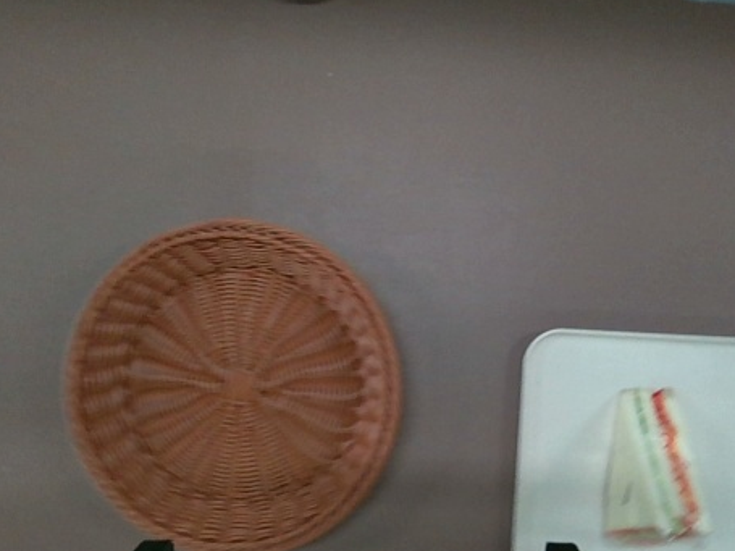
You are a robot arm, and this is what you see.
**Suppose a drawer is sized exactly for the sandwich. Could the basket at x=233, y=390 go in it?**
no

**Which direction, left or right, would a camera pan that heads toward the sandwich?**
right

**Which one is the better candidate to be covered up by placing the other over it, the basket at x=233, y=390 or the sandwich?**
the sandwich

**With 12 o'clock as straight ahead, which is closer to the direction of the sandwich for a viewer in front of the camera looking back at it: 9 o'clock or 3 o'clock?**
9 o'clock

